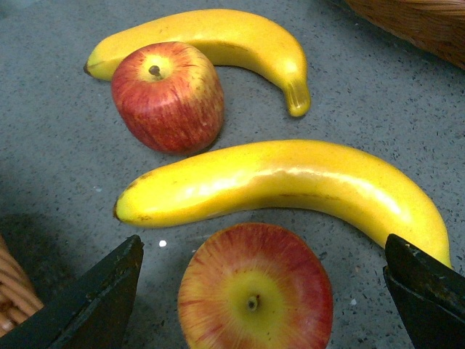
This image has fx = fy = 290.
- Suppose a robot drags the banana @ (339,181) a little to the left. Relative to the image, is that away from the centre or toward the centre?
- toward the centre
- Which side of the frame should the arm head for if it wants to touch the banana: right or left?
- right
